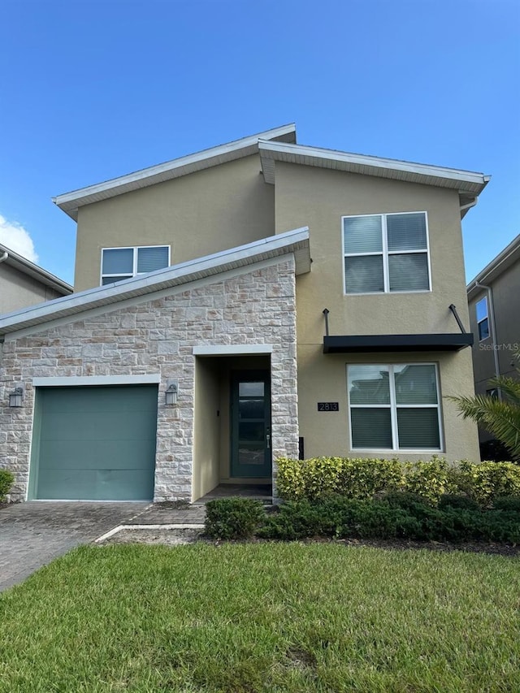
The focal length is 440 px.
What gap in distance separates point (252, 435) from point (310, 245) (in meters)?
4.95

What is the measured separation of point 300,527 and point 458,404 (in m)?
4.25

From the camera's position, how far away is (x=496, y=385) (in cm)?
786

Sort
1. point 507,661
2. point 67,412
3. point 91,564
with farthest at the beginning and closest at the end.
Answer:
point 67,412 → point 91,564 → point 507,661

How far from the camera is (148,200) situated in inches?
496

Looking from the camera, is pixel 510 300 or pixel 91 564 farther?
pixel 510 300

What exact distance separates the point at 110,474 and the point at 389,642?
6.92 meters

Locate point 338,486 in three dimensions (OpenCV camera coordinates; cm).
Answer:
(138, 246, 770)

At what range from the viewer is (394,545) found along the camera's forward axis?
19.1 ft

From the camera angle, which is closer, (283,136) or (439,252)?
(439,252)

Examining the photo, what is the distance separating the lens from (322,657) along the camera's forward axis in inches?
119

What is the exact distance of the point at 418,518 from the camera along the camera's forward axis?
20.2 feet

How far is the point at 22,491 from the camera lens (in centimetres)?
878

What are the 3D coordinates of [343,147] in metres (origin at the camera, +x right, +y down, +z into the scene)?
(2.10, -5.02, 11.02)

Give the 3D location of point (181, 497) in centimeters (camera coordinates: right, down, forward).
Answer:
(-150, 289, 836)

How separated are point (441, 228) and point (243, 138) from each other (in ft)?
19.8

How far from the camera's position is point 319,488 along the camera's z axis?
25.2 feet

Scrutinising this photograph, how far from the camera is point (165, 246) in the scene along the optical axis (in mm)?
12172

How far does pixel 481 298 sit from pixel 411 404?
9153mm

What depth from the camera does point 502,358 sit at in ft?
47.4

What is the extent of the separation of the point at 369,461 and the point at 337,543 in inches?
90.3

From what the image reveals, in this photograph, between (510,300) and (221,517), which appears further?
(510,300)

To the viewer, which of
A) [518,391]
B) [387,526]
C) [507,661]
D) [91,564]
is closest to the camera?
[507,661]
